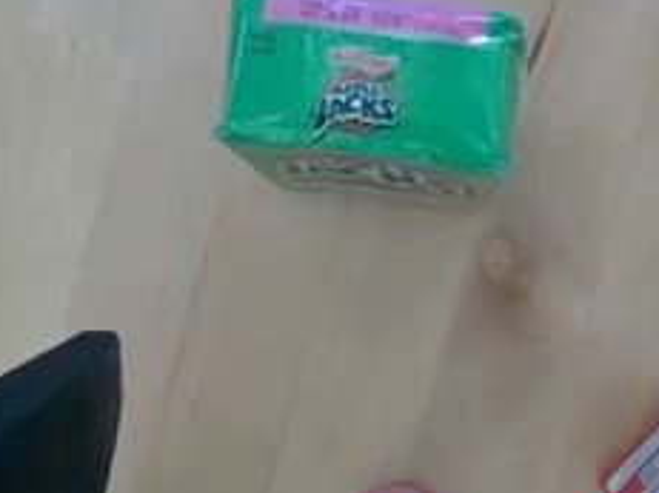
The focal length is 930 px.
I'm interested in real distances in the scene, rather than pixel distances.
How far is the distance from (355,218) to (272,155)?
0.338 feet

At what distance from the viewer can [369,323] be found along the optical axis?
342 millimetres

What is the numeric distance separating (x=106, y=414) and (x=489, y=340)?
0.250 metres

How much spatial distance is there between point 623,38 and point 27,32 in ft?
0.741

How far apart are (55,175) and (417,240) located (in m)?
0.142

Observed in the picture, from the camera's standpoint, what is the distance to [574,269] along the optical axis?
0.334 m

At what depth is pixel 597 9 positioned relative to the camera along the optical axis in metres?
0.333

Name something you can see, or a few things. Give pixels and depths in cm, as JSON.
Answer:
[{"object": "green carton", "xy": [372, 95], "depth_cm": 21.6}]

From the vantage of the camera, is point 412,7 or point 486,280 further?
point 486,280

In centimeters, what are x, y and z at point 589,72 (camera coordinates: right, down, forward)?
(9.3, -6.3, 33.3)

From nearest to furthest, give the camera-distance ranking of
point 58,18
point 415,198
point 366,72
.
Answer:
point 366,72, point 415,198, point 58,18

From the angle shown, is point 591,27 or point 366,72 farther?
point 591,27

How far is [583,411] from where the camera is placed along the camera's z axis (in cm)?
33.4

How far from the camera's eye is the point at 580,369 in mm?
334

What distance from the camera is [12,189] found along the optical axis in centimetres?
35.7

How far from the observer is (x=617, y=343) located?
33.3 centimetres

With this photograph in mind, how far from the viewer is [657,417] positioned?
1.088 feet

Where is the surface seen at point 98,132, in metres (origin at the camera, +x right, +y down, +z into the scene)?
(-0.089, -0.044, 0.353)
